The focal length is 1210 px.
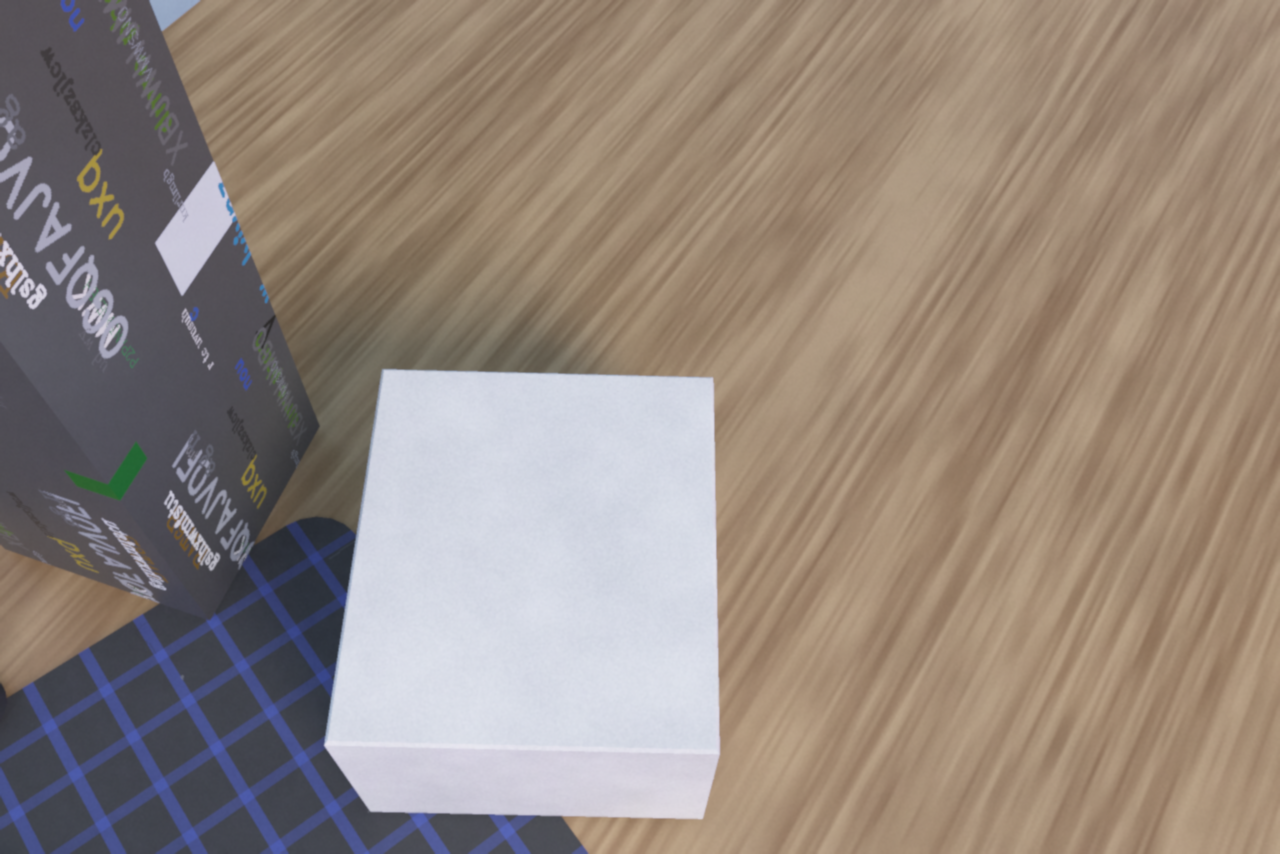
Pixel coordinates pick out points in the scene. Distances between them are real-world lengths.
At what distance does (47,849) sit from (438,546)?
139mm

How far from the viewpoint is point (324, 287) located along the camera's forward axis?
0.425m

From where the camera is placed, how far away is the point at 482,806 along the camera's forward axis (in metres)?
0.324

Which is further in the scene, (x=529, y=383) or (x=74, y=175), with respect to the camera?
(x=529, y=383)

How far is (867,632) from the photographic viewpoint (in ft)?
1.188

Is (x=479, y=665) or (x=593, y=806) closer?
(x=479, y=665)

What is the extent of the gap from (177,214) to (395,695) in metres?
0.123

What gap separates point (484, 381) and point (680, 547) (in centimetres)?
7.2

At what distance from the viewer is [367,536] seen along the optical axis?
0.999 feet

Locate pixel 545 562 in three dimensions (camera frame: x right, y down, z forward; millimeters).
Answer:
(-24, 34, 302)

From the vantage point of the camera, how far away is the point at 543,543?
0.999 feet

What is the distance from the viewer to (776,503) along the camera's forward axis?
0.384 m

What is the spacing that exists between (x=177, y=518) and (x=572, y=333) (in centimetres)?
14.9

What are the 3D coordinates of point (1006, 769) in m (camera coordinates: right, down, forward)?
(0.104, 0.097, 0.342)

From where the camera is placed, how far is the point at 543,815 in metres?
0.332

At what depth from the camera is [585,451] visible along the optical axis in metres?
0.319

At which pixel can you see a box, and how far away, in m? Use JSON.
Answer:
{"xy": [533, 598], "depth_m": 0.297}

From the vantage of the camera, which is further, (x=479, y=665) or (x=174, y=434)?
(x=174, y=434)
